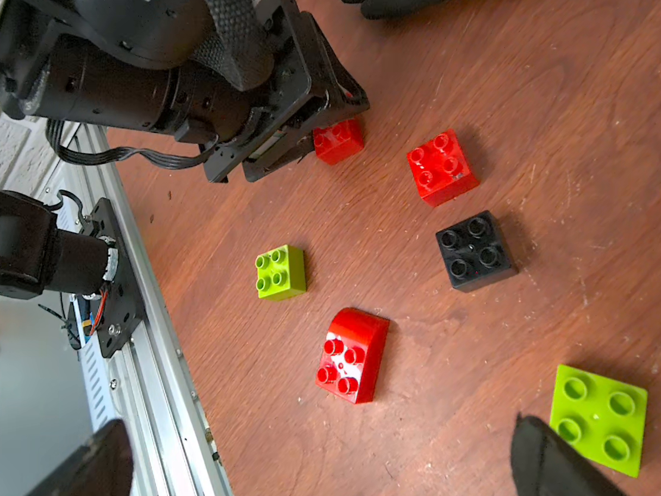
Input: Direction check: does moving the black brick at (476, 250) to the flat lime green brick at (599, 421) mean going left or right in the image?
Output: Right
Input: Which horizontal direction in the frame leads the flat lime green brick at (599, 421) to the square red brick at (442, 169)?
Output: Left
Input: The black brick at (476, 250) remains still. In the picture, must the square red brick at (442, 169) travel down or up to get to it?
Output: Down
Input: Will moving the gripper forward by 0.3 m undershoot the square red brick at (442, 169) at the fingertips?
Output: No
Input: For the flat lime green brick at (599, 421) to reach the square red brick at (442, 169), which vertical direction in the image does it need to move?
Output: Up
